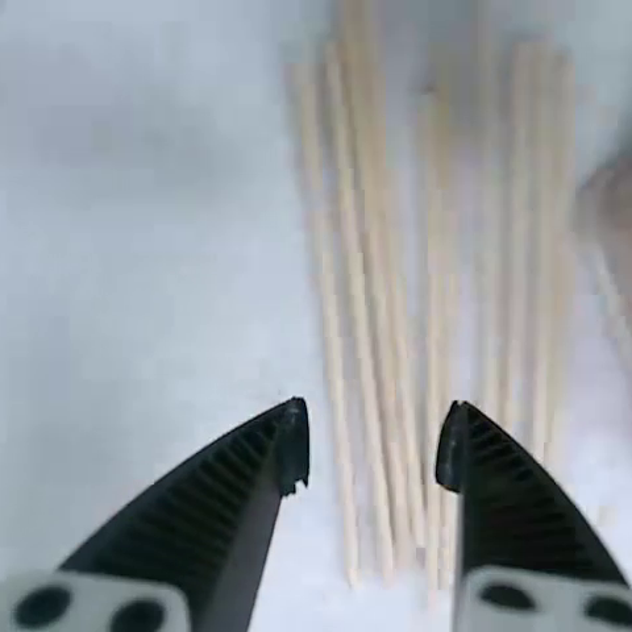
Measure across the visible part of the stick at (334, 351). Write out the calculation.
True size ≈ 19.6 cm
Edges: (302, 63), (359, 577)
Size in pixels = √((359 − 302)² + (577 − 63)²) = 517 px
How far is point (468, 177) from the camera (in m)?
0.202
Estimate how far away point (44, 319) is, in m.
0.201
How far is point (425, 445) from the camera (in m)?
0.230
